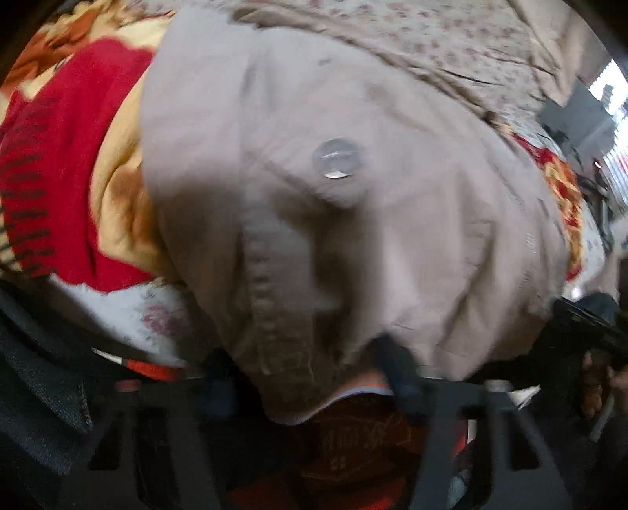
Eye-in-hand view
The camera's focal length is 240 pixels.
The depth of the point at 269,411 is 3.1 in.
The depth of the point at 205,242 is 2.9 in.
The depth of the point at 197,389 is 2.5 in.
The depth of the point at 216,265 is 2.9 in.
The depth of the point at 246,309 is 3.0 in.
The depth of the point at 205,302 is 3.0 in.
